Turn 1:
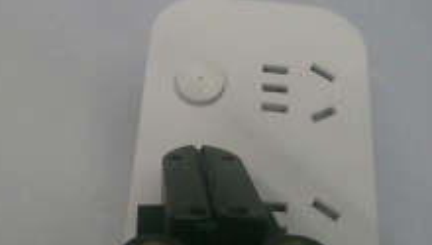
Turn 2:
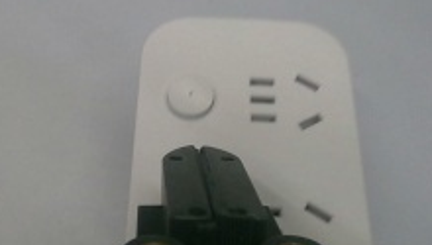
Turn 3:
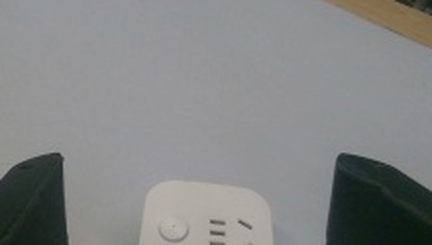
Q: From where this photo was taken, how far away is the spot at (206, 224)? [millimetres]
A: roughly 213 mm
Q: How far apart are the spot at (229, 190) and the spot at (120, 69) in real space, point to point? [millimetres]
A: roughly 156 mm
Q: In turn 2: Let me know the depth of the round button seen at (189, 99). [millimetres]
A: roughly 129 mm
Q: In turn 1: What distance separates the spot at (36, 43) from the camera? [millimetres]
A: roughly 158 mm
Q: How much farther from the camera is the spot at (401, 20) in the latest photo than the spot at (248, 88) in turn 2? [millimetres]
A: 331 mm
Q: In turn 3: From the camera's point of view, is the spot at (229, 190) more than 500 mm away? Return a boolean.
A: false
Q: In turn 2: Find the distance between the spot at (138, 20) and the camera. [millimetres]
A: roughly 181 mm
